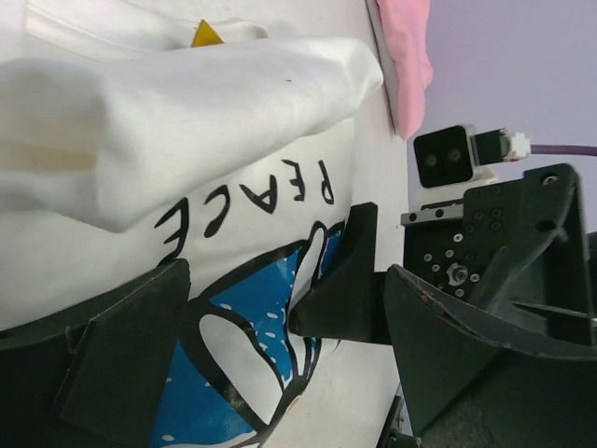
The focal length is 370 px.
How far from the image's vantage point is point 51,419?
70mm

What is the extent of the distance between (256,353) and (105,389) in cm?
8.9

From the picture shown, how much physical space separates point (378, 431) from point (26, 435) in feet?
1.788

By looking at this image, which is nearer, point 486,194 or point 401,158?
point 486,194

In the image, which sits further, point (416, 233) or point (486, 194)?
point (416, 233)

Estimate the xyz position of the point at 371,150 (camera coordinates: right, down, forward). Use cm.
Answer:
(9.6, -9.9, 47.0)

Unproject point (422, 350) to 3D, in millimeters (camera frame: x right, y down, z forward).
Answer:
(35, 34, 101)

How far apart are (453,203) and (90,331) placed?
24.6cm

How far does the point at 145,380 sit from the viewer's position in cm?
11.0

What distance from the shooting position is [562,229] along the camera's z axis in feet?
0.611

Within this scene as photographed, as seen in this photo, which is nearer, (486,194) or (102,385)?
(102,385)

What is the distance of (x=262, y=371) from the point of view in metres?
0.171

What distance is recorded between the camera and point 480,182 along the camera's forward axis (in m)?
0.263

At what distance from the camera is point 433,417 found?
92 millimetres

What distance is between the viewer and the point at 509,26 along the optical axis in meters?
0.617

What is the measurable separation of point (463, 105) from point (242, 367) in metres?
0.677

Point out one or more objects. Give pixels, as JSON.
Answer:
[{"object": "PEACE lettering", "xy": [254, 199]}]

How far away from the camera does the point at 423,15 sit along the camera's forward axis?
55.2cm
